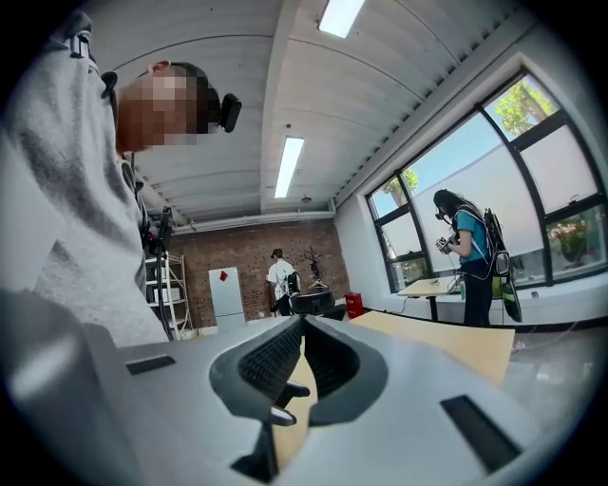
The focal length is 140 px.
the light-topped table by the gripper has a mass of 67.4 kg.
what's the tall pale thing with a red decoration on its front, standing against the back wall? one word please fridge
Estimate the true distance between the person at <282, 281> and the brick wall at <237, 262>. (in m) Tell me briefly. Around 1.41 m.
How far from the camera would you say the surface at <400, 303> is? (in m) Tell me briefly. About 2.23 m from the camera.
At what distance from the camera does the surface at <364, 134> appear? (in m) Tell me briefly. Close to 1.71 m.
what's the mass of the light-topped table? 67.4 kg
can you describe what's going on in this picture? it's a wide fisheye view of a bright workshop-style room, with a gripper's dark jaws in the foreground. someone in a grey top is close by on the left, another person stands near the back, and a third with a backpack is working by the windows on the right.
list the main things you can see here there are three people, a gripper, tables, big windows, a shelving rack, ceiling lights, a brick wall and a backpack.
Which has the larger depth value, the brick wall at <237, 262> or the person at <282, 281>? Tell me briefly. Farther: the brick wall
